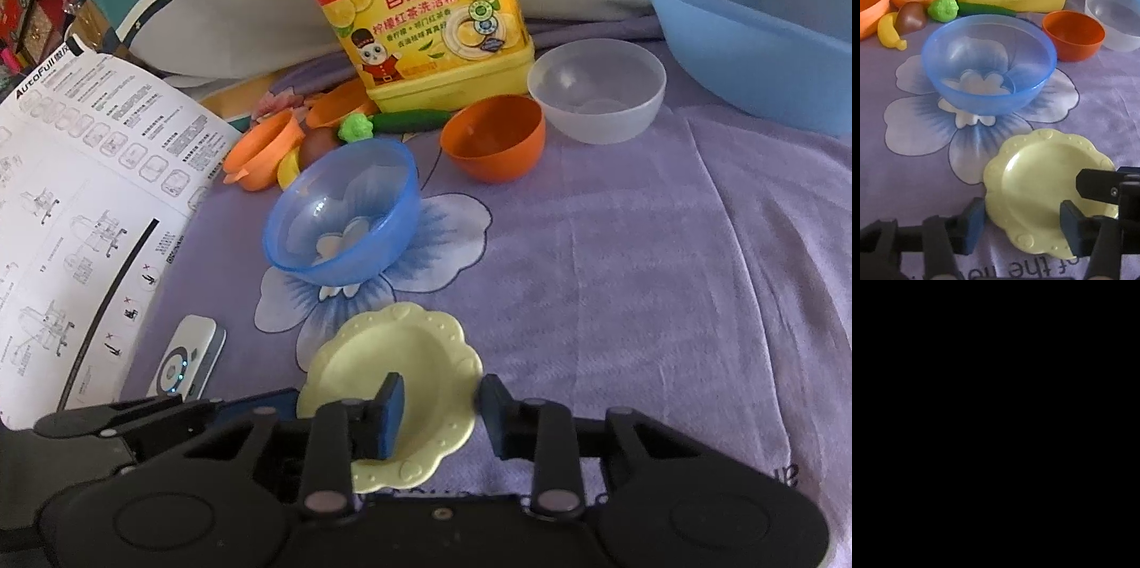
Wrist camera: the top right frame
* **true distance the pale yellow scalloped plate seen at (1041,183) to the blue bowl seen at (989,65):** 5.2 inches
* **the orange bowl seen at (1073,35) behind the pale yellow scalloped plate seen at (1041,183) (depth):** 3.3 inches
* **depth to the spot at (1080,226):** 4.1 inches
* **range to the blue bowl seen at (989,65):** 10.0 inches
